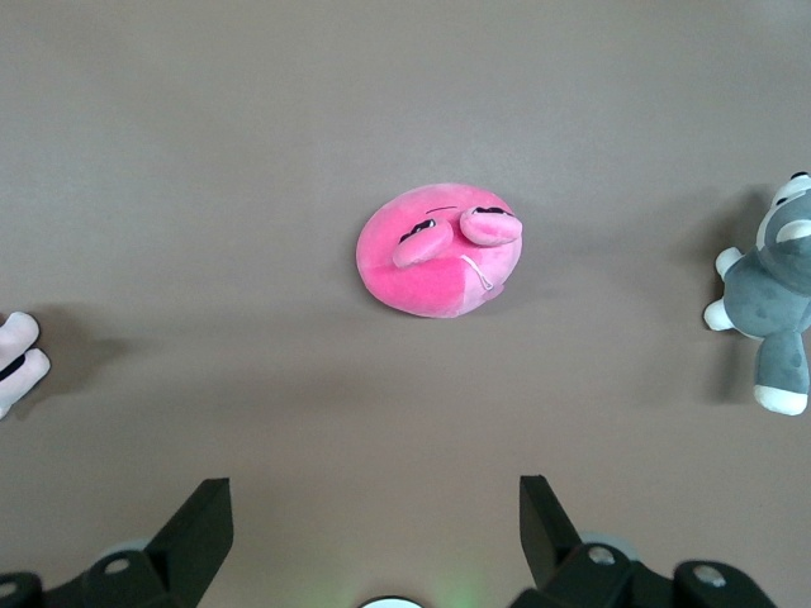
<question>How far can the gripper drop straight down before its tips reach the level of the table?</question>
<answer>492 mm</answer>
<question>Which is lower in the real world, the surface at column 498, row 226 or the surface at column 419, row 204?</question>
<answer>The surface at column 419, row 204</answer>
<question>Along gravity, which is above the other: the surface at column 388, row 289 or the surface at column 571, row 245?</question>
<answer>The surface at column 388, row 289</answer>
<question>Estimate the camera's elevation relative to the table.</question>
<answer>645 mm</answer>
